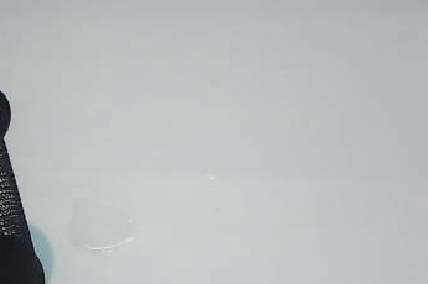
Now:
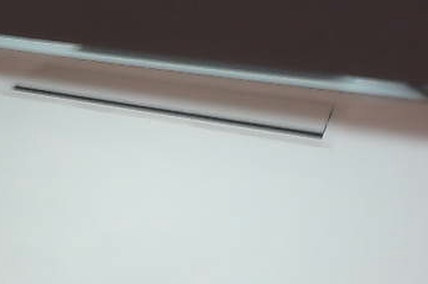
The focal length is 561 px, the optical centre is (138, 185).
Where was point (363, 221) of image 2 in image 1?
[124, 40]
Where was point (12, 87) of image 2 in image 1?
out of view
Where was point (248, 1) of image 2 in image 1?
out of view
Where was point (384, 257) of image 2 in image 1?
[136, 60]
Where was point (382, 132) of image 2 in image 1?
out of view
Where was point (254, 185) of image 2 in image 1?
[37, 30]
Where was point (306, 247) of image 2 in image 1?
[74, 65]
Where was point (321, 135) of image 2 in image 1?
out of view
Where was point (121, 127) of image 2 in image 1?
out of view
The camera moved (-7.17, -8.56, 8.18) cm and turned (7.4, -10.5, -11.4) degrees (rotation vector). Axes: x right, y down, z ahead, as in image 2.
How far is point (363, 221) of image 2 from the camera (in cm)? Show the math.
Match in image 1: (124, 40)
Lens distortion: small
Corrected for the turn = (124, 40) rotated by (-7.4, 10.5, 11.4) degrees = (248, 123)
Disparity in x = 248 - 363 = -115 px
Pixels from centre = 248 - 138 = 110 px
Depth = (focal length * move right - pixels from centre * move ahead) / disparity = (561 * (-7.17) - 110 * 8.18) / (-115) = (-4022.37 - 899.8) / (-115) = -4922.17 / (-115) = 42.8 cm
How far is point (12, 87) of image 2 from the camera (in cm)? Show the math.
Match in image 1: out of view, so can't triangulate
Depth ≈ 70.7 cm
